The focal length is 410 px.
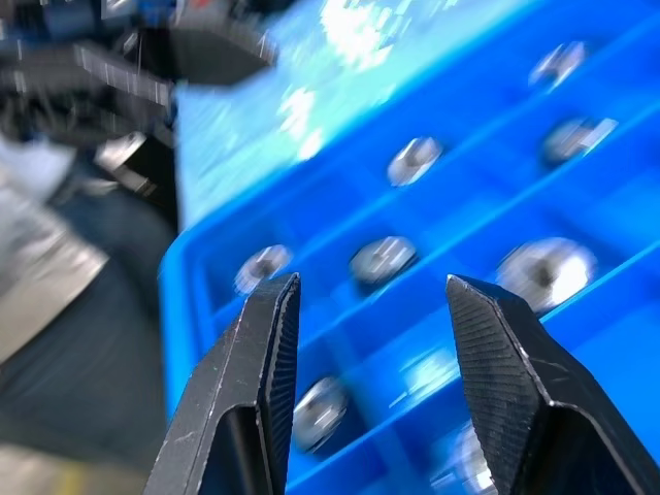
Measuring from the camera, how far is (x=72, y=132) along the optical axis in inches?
5.24

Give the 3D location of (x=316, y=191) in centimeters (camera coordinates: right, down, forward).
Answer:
(-0.6, -3.4, 24.2)

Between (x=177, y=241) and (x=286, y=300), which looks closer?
(x=286, y=300)

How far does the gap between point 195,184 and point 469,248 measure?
0.32 m

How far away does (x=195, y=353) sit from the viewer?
0.18 meters

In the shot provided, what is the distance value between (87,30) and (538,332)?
0.582 feet

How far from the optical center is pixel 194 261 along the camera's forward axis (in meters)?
0.24

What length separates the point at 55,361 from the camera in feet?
1.56

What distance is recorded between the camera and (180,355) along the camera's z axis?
17.7 centimetres

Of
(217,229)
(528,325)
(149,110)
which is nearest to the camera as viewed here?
(528,325)

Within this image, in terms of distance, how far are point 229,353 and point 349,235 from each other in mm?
140

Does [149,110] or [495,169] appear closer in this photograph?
[149,110]

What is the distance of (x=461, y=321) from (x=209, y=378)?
2.38 inches

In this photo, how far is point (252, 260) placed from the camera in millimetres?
233

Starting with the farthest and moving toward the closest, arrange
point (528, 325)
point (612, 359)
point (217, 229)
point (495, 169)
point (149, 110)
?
point (217, 229) → point (495, 169) → point (612, 359) → point (149, 110) → point (528, 325)

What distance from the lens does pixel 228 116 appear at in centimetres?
50.1

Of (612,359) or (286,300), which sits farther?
(612,359)

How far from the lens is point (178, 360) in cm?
17.5

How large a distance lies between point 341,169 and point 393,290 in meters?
0.10

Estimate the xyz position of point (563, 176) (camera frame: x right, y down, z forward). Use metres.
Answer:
(0.098, -0.030, 0.167)

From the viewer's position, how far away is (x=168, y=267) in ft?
0.74

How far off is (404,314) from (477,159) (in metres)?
0.09

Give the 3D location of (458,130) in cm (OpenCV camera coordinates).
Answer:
(7.6, -6.8, 23.3)
